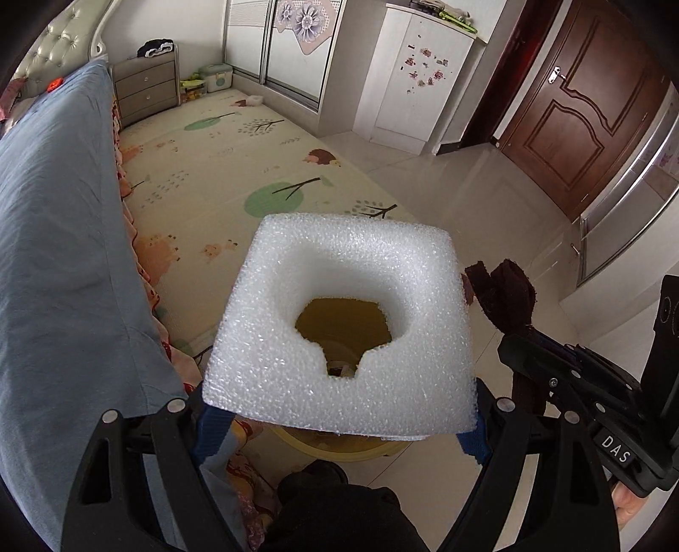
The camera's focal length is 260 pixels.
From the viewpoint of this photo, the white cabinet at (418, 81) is 34 in away.
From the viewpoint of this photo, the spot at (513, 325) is 5 in away.
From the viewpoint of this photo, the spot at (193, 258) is 26 in away.
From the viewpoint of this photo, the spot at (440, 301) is 3 in away.
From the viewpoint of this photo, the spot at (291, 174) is 36 in away.
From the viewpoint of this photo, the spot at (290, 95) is 43 in away.
